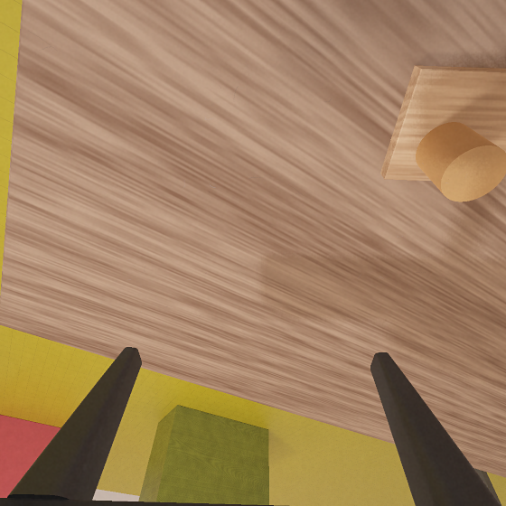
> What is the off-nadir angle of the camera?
~41 deg
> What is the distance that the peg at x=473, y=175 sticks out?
~3.3 centimetres
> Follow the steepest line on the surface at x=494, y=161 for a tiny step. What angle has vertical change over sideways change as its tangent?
~0 deg
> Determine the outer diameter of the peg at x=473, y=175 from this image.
~2.9 centimetres
